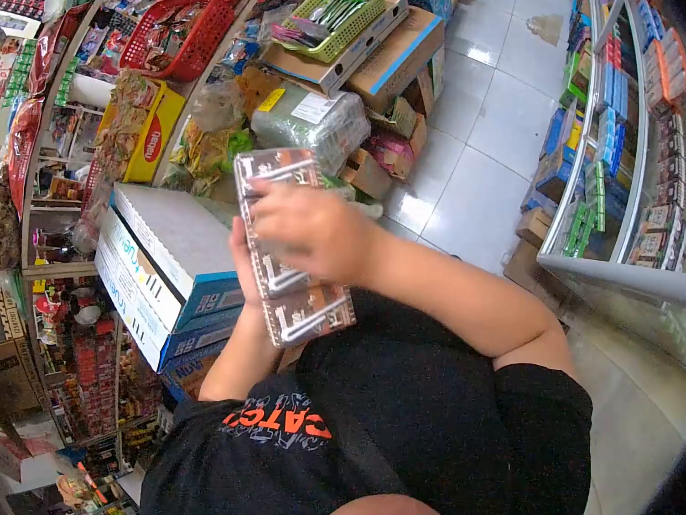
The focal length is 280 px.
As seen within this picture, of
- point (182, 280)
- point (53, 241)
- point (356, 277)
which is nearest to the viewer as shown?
point (356, 277)

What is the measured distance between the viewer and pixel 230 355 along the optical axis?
319 mm

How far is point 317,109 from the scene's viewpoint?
0.70m

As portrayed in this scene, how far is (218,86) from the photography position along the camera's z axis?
0.80 meters

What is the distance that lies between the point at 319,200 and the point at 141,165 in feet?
2.05

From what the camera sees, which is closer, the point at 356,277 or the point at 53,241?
the point at 356,277

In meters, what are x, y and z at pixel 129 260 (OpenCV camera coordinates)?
(-0.463, 0.015, 0.483)

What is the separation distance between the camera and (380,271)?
259 mm

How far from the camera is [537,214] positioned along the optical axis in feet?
2.91

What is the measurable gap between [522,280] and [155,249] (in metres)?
1.41

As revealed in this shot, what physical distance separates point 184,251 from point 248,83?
726 mm

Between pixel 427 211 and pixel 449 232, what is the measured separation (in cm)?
14.9

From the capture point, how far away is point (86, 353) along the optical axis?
2.316ft

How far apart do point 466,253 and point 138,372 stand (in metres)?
1.91

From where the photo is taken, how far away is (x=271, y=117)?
725 millimetres

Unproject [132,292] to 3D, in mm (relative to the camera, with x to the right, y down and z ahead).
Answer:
(-450, 84, 477)

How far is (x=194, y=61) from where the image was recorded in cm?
49.0

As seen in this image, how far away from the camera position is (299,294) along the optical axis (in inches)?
10.54

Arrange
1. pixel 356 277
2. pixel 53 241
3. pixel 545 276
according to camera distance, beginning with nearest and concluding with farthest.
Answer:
pixel 356 277 < pixel 53 241 < pixel 545 276

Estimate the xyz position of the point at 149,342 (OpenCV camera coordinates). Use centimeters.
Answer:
(-39.3, 18.6, 46.1)

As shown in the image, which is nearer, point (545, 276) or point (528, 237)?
point (528, 237)

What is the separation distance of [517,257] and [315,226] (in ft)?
4.22

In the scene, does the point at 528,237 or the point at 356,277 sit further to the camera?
the point at 528,237
